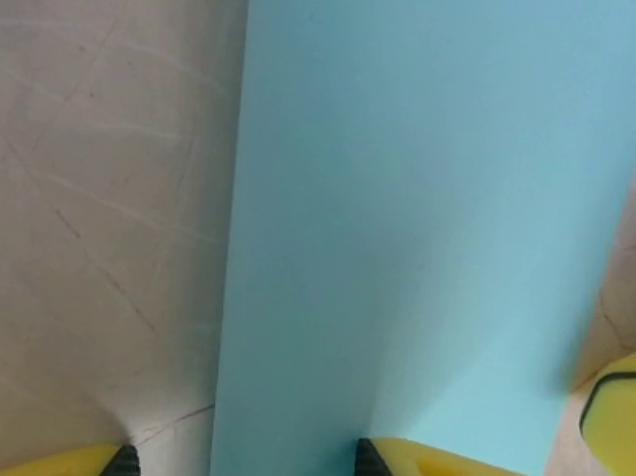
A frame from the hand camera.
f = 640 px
Q: Ignoring left-right and up-down, how far ahead of the fingers along the gripper's pointing direction is the turquoise sheet at x=466, y=4? Tell me briefly.
A: Approx. 2.4 centimeters.
Q: Looking at the image, how far left or right of the fingertips is the turquoise sheet at x=466, y=4? Answer in a sentence.
A: It comes to 3.1 centimeters to the right.
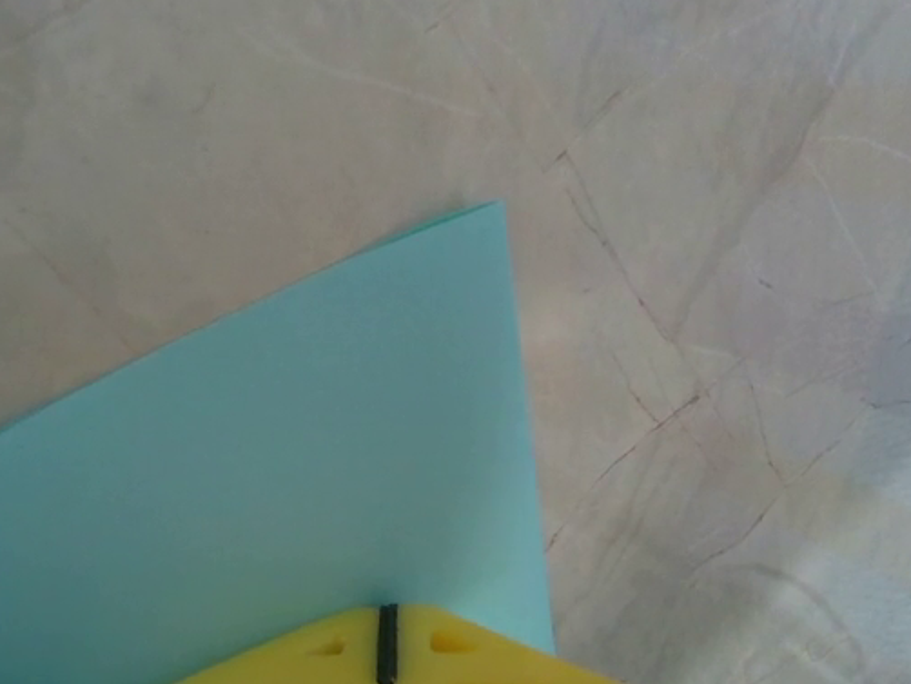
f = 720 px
Q: Looking at the image, how far left or right of the fingertips is the paper at x=314, y=458? Answer in a sentence.
A: It comes to 0.8 centimeters to the left.
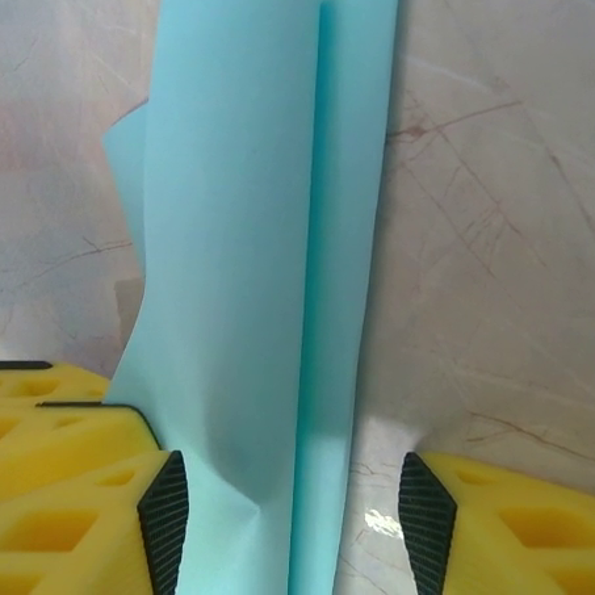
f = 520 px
Q: Looking at the image, how far left or right of the fingertips is the paper at x=225, y=230? Answer in a sentence.
A: It comes to 1.1 centimeters to the left.
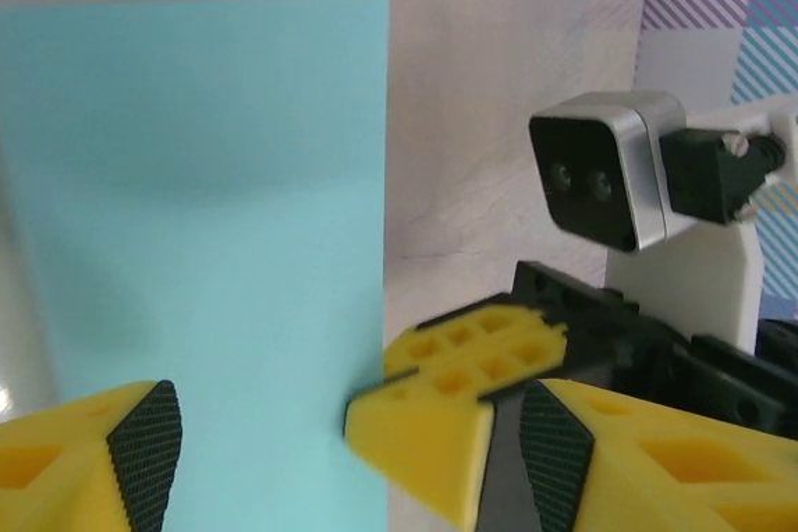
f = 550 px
Q: Looking at the image, how far left or right of the fingertips is the paper at x=190, y=146? Answer in a sentence.
A: It comes to 3.2 centimeters to the left.
